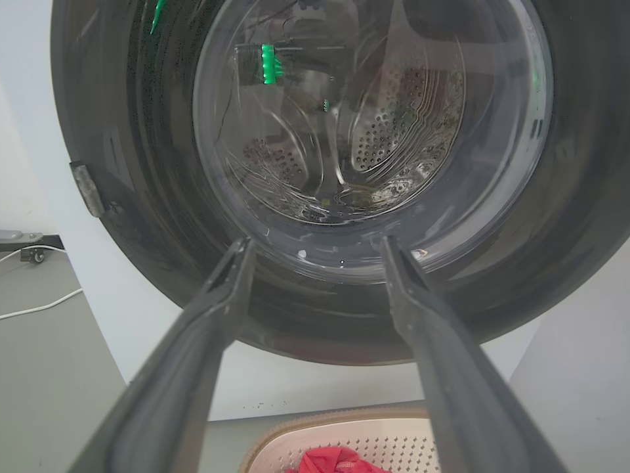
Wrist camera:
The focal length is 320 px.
The 3D distance between the spot at x=101, y=343 and the spot at x=28, y=284 comes to 14.5 inches.
The 3D distance between the spot at x=121, y=322 and the spot at x=581, y=43 comes to 21.5 inches.
The 3D distance between the spot at x=203, y=201 and the spot at x=8, y=137 comes to 33.9 inches.
From the viewpoint of this photo, the spot at x=121, y=322 is 15.7 inches away.
The spot at x=8, y=137 has a depth from the camera of 31.8 inches.
In camera coordinates, the spot at x=101, y=343 has a depth of 27.6 inches.
From where the picture was taken, the spot at x=28, y=284 is about 34.2 inches away.
